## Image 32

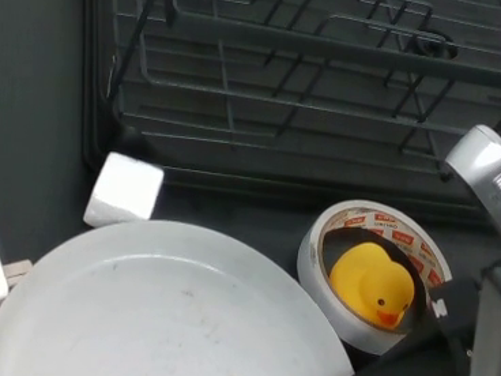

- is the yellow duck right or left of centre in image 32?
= right
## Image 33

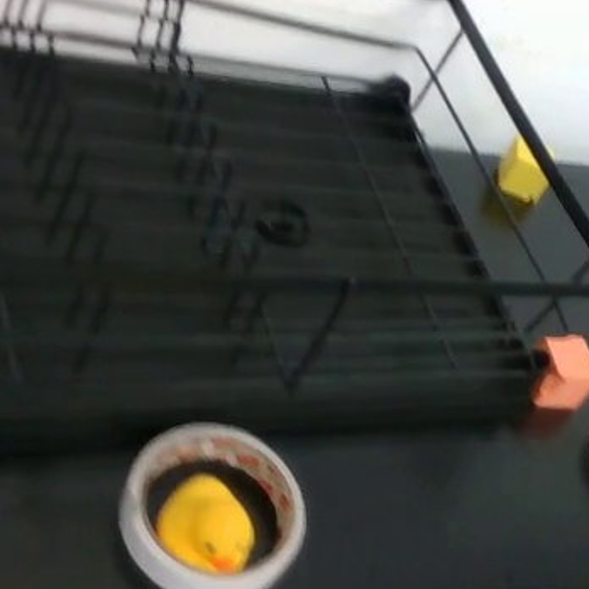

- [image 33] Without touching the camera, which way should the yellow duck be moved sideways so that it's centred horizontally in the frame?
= right
